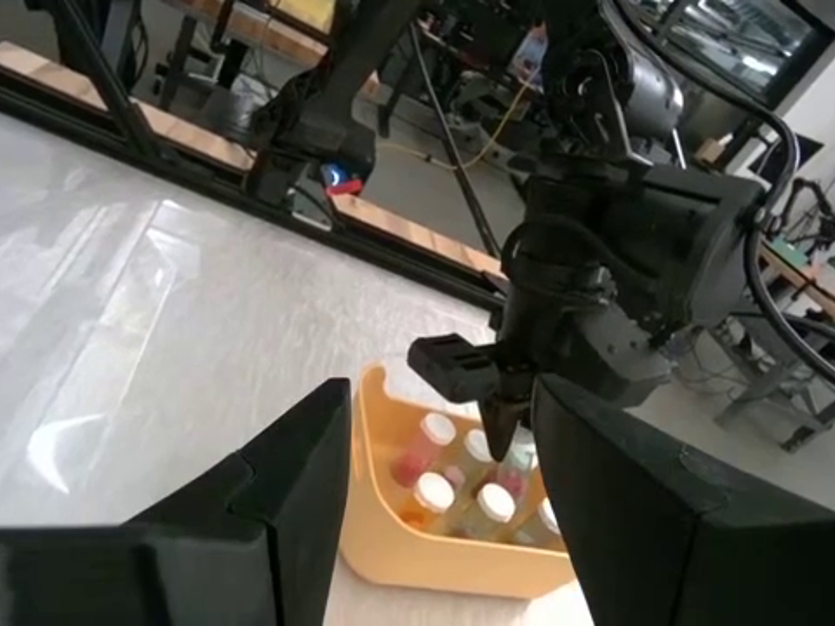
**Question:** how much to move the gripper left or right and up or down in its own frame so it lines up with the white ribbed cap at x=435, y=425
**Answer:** It's 16 millimetres right and 170 millimetres down.

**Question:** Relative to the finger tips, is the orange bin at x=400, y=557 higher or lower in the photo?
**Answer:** In the photo, the orange bin at x=400, y=557 appears lower than the finger tips.

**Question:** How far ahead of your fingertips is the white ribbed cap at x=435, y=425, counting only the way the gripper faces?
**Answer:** 269 millimetres from the fingertips.

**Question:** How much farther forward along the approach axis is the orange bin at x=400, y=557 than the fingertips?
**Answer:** Around 167 millimetres forward.

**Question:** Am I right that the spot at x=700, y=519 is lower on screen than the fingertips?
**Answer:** Yes.

